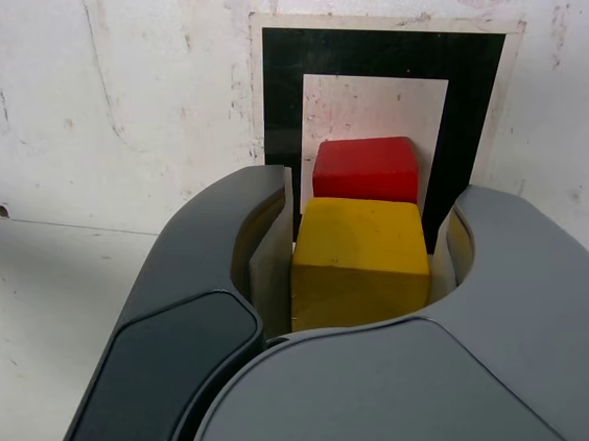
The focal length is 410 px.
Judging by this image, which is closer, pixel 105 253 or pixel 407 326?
pixel 407 326

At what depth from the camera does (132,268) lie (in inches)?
9.70

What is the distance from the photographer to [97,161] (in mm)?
212

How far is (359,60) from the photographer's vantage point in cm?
17.1

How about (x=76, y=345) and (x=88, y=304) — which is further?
(x=76, y=345)

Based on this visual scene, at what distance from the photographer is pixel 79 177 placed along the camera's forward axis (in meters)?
0.218

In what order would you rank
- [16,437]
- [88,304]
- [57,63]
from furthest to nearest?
[16,437] → [88,304] → [57,63]

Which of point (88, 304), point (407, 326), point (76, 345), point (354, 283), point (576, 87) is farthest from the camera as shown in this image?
point (76, 345)

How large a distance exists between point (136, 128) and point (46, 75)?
0.160ft

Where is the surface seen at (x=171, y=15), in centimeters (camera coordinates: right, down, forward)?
(-5.2, -8.8, 17.1)

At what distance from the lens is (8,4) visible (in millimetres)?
177

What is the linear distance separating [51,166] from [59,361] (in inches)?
6.72

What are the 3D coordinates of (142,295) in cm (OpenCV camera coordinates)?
(-2.9, 1.4, 7.6)

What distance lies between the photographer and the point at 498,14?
0.157 meters

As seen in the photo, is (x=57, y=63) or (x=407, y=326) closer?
(x=407, y=326)

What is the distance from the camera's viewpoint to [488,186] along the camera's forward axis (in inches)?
7.54

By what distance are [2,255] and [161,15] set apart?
19.4 cm

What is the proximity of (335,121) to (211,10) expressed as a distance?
0.070 metres

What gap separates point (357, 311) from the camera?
0.385 ft

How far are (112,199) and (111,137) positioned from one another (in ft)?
0.122

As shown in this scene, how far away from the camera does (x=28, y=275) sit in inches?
10.34

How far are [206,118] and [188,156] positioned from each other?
2.3 centimetres

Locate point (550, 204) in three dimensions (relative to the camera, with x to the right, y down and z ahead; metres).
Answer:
(0.118, -0.007, 0.192)
